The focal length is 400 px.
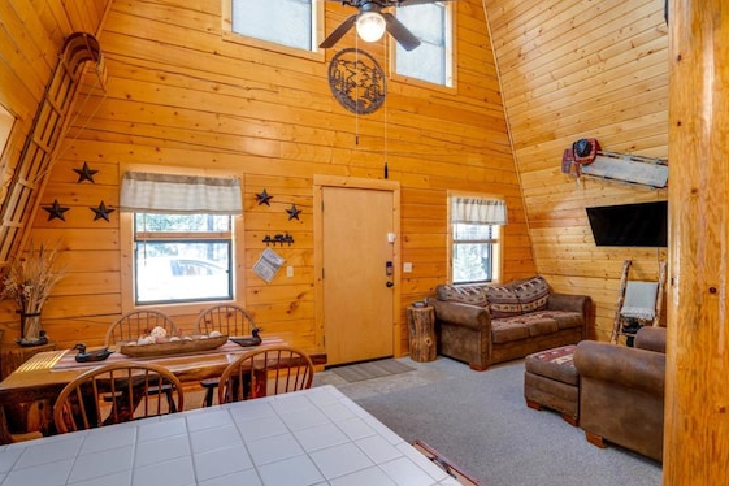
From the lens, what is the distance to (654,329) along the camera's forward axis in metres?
2.64

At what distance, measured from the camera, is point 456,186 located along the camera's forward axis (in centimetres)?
538

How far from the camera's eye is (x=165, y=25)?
12.4 ft

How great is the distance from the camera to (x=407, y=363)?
468 centimetres

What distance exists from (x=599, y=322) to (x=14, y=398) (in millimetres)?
5869

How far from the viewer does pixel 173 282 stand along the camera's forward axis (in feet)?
12.5

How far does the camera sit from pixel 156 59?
3750mm

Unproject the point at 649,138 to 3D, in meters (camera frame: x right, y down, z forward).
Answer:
(3.07, -1.12, 4.36)

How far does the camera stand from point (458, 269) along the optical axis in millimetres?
5521

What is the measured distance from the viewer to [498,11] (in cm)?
527

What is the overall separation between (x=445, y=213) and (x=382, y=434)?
4357 millimetres

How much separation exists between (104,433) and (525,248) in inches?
230

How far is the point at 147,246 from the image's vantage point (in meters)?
3.71

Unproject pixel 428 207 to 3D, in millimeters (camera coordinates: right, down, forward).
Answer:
(814, -453, 5158)

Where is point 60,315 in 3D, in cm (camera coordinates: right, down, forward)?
(-255, 61, 337)

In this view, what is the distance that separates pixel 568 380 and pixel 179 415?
2.72 metres

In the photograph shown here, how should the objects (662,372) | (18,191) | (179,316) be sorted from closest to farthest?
(662,372)
(18,191)
(179,316)

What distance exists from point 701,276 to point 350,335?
3.57 m

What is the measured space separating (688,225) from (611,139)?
3.73 meters

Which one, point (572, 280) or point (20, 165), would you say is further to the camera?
point (572, 280)

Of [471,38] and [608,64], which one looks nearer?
[608,64]

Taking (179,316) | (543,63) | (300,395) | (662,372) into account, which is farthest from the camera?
(543,63)
